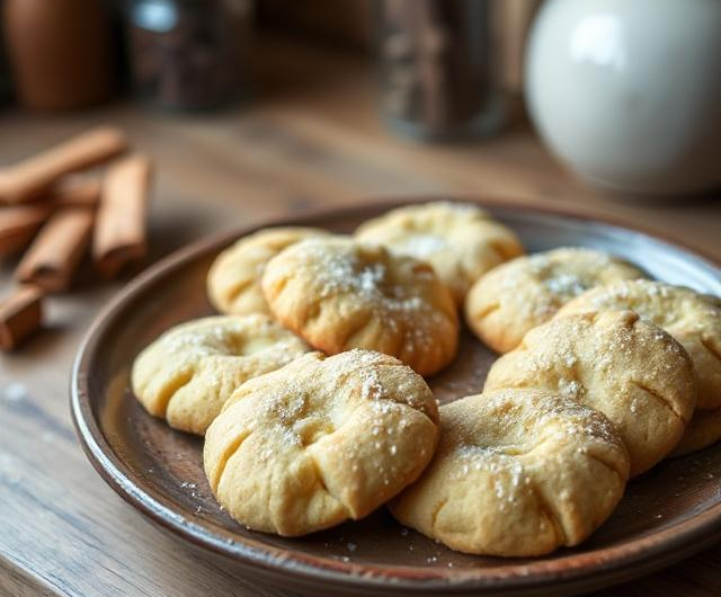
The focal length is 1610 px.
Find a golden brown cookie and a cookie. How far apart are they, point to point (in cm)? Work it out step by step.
Golden brown cookie: at (321, 440), depth ≈ 42.0 cm
Cookie: at (516, 475), depth ≈ 41.0 cm
Difference in the image plane ≈ 5.1 cm
Depth difference = 42.0 - 41.0 = 1.0 cm
Total distance = √(difference in the image plane² + depth difference²) = √(5.1² + 1.0²) = 5.2 cm
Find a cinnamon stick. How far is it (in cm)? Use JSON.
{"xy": [122, 215], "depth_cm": 61.8}
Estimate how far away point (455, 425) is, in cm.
43.1
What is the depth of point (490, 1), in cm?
69.1
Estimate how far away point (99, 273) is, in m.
0.612
